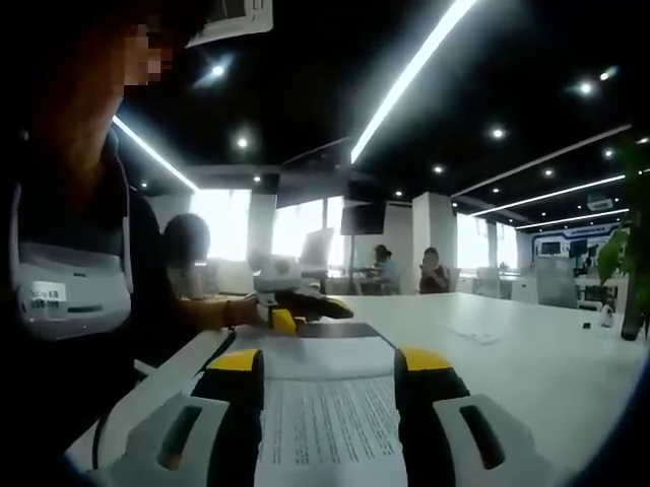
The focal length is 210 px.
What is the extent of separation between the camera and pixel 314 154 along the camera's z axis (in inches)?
48.04

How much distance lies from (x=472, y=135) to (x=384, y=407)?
11.679 ft

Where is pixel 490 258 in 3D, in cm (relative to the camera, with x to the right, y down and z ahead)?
(458.3, 20.4, 482.0)

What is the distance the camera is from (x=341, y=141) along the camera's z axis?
107.9 centimetres

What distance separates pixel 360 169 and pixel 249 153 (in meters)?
2.127

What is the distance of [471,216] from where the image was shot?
4921 millimetres

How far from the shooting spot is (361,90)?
200.2 cm

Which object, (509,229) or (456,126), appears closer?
(456,126)

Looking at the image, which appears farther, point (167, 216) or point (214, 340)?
point (167, 216)

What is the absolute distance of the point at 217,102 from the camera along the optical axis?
6.753 ft

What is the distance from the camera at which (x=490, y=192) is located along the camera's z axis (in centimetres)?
387.1

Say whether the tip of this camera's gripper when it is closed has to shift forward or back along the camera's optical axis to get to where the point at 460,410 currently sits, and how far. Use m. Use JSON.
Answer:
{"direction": "back", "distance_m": 0.082}

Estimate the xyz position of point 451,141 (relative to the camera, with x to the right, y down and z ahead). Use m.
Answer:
(1.928, -1.724, 2.634)

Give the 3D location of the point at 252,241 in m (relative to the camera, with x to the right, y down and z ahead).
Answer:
(-1.717, -0.204, 4.606)

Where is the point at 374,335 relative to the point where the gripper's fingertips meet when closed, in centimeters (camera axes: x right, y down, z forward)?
(9.0, 13.2, 31.4)

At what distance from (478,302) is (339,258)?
394.9 centimetres

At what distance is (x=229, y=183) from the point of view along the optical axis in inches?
170.03

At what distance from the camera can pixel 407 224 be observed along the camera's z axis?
16.737 feet

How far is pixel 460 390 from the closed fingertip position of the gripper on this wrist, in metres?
0.080

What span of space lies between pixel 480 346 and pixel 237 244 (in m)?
4.839

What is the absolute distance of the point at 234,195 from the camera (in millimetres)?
4563

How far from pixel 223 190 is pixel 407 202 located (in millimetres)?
4544

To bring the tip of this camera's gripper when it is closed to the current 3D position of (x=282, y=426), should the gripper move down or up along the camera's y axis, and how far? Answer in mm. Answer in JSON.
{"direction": "down", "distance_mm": 106}

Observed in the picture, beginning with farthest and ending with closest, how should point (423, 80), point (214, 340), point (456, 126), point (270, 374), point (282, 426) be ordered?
point (456, 126) > point (423, 80) > point (214, 340) > point (270, 374) > point (282, 426)

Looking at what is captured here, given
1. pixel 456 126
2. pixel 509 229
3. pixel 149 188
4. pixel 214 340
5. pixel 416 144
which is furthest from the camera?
pixel 509 229

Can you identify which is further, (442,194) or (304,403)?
(442,194)

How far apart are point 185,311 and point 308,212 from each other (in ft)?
15.005
